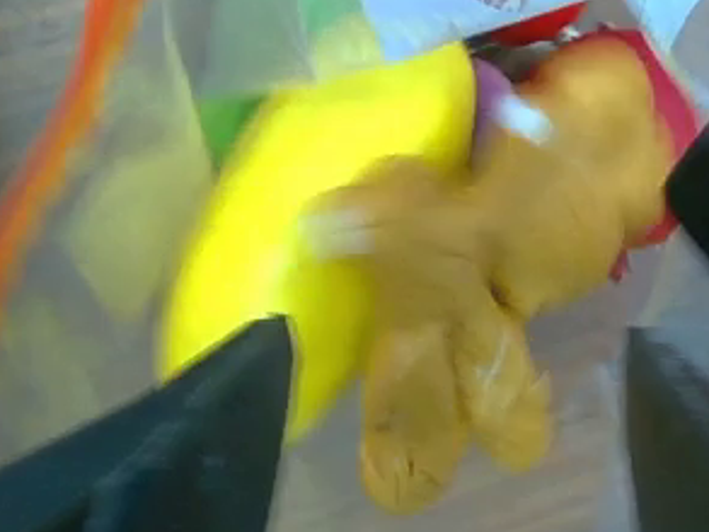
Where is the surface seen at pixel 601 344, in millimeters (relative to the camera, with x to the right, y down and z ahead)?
(98, 31, 368)

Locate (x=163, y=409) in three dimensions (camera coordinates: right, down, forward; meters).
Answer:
(-0.020, 0.016, 0.109)

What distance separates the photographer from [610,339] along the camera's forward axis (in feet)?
1.21

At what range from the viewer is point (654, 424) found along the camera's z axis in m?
0.12

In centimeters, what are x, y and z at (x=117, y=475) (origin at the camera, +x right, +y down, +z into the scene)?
(-2.1, 1.9, 9.1)

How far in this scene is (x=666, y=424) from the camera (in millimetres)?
107

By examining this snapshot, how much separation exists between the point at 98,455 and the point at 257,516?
4.0cm

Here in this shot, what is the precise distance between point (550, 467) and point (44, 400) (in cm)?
18.4

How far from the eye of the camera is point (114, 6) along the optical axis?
0.986ft

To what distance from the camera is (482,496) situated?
0.36 m

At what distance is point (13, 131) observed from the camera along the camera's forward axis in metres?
0.31

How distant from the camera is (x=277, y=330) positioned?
14.4 centimetres

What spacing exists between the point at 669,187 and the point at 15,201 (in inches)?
9.79

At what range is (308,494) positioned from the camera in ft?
1.13

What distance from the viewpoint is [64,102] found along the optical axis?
11.99 inches
